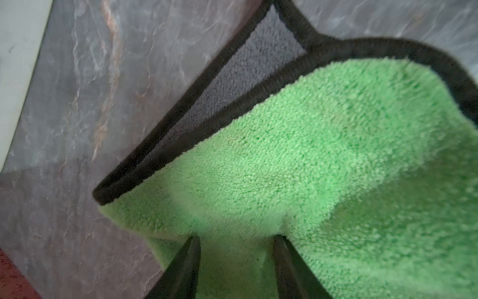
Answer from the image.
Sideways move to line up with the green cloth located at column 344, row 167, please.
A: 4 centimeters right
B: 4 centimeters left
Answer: A
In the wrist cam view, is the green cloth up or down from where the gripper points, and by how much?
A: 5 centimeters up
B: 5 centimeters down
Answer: A
